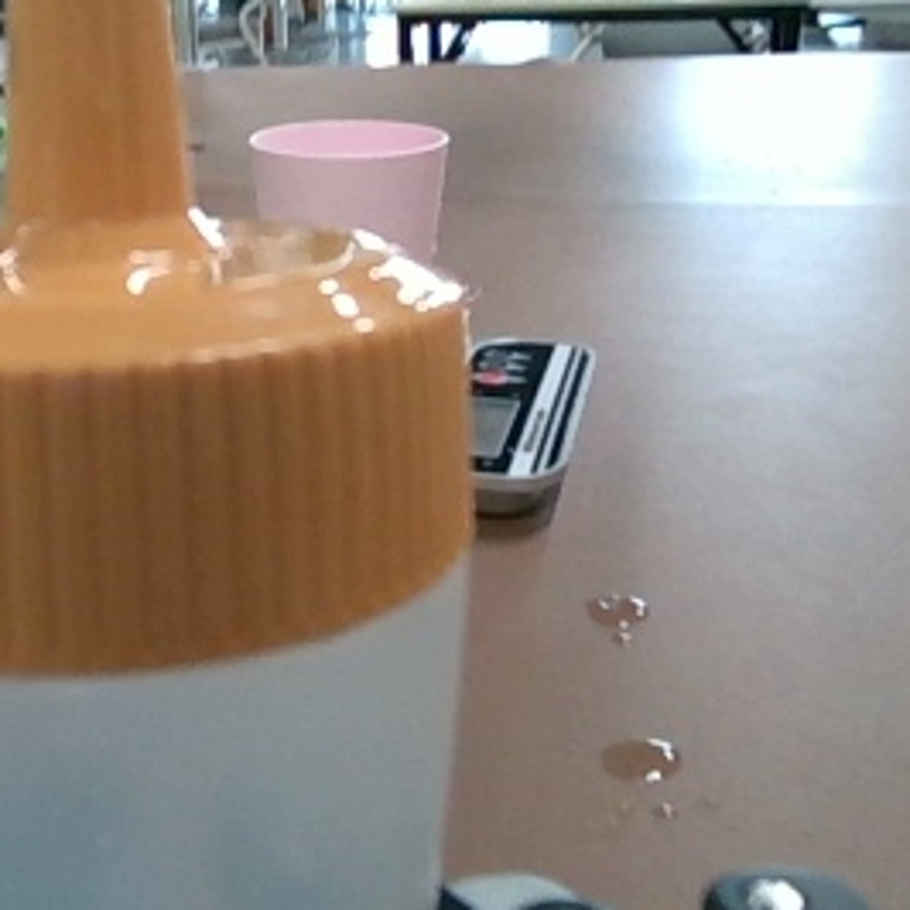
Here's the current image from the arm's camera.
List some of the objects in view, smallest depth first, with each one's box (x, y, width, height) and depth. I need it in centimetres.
1. pink cup: [250, 120, 198, 137]; 47.4 cm
2. digital kitchen scale: [469, 339, 126, 174]; 51.2 cm

